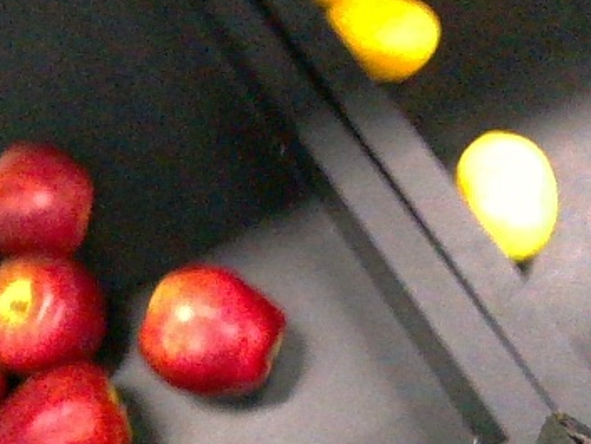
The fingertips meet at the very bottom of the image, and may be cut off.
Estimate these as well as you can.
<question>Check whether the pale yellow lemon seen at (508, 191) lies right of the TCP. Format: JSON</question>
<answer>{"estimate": true}</answer>
